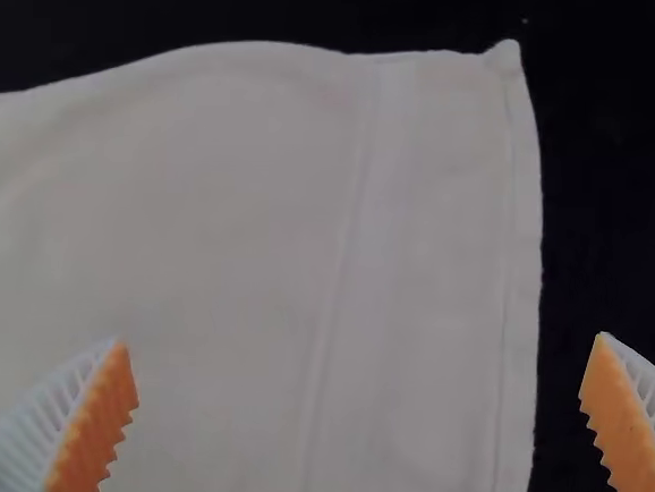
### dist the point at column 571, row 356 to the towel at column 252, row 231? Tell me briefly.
Around 6.0 inches.

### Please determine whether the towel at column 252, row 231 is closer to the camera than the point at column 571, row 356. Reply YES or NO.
NO

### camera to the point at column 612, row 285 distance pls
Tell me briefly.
Roughly 9.5 inches from the viewpoint.

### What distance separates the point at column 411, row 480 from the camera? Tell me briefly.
Around 8.5 inches.

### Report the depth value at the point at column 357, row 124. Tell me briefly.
12.1 inches, roughly.

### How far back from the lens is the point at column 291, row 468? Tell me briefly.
The depth is 8.9 inches.

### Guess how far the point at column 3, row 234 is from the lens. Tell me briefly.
It's about 12.6 inches away.

